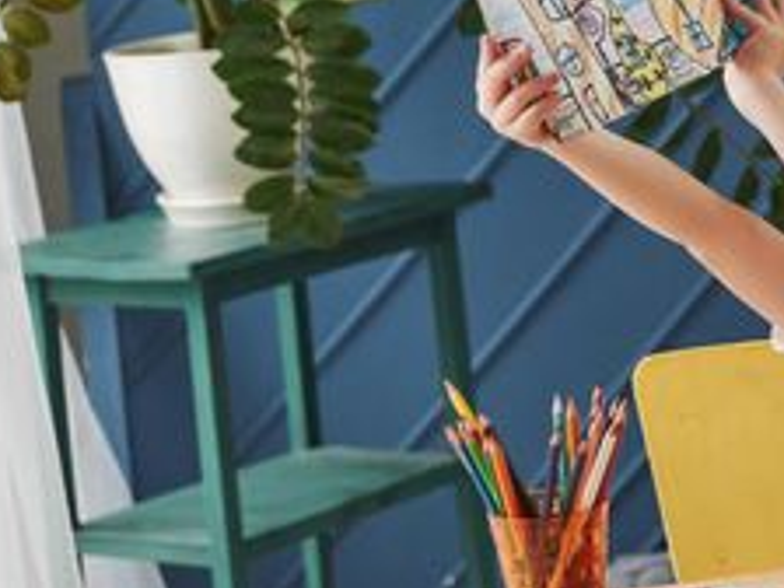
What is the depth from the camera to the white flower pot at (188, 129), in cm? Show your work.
Edge pixels: (152, 38), (215, 226)
Actual size across the line of sight ≈ 19.8 cm
Apparent size = sqrt((215 - 152)^2 + (226 - 38)^2) = 198 px
Focal length ≈ 4160 px
Distance from the camera = focal length * actual size / apparent size = 4160 * 19.8 / 198 = 416.0 cm
